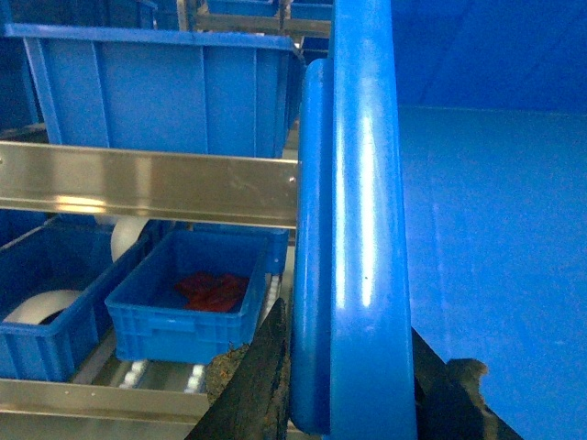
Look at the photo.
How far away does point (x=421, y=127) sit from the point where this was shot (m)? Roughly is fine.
0.27 m from the camera.
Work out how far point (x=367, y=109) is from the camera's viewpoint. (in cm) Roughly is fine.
Roughly 9 cm.
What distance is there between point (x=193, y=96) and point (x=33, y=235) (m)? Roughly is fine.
About 0.84 m apart.
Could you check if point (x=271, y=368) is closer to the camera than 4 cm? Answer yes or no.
No
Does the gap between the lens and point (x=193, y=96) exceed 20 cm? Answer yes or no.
Yes
